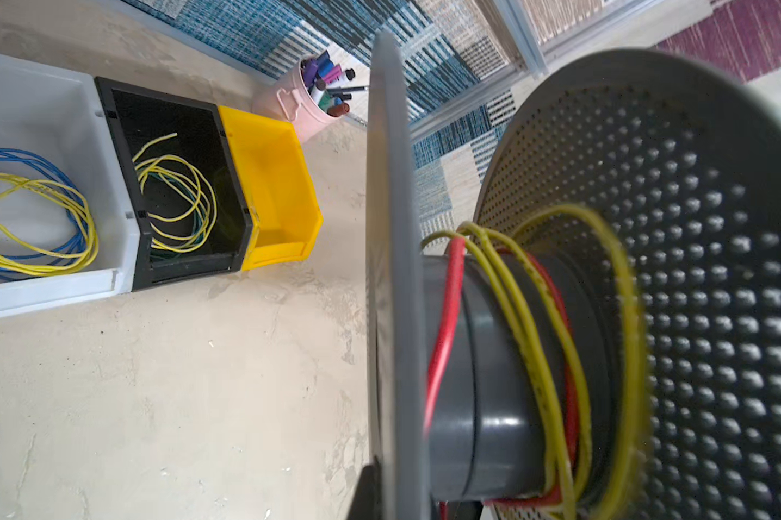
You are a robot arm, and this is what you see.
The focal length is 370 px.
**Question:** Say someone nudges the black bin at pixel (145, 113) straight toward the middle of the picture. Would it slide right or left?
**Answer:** right

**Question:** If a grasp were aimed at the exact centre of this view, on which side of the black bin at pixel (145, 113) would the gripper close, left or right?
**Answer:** right

